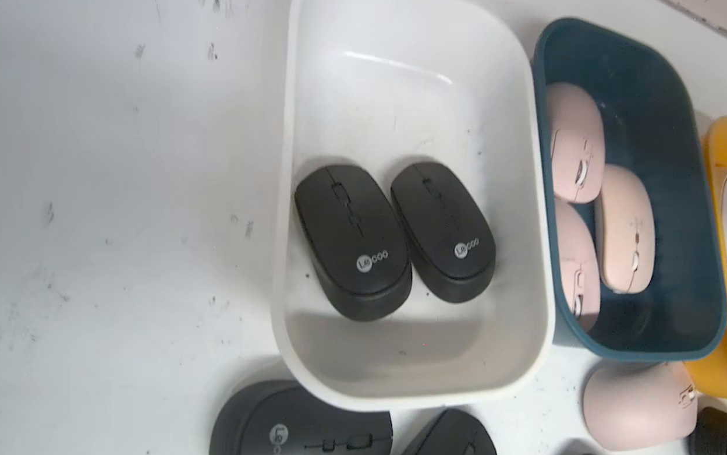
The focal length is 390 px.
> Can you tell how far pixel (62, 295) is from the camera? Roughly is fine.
23 cm
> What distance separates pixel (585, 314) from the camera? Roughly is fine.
27 cm
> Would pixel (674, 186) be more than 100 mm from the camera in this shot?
Yes
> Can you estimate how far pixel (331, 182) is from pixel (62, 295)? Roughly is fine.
15 cm
